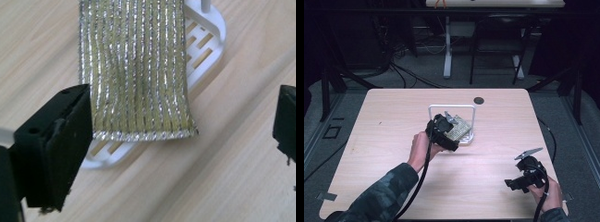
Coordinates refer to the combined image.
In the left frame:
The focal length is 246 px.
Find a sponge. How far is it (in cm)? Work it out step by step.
Location: (135, 57)
Edges: (79, 66), (185, 59)
Apparent span = sqrt((185 - 79)**2 + (66 - 59)**2) = 106 px
Actual span ~ 8.7 cm
Depth = focal length * actual span / apparent span = 246 * 8.7 / 106 = 20.2 cm
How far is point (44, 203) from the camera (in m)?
0.067
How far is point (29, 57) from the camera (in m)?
0.247
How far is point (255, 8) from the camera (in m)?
0.228
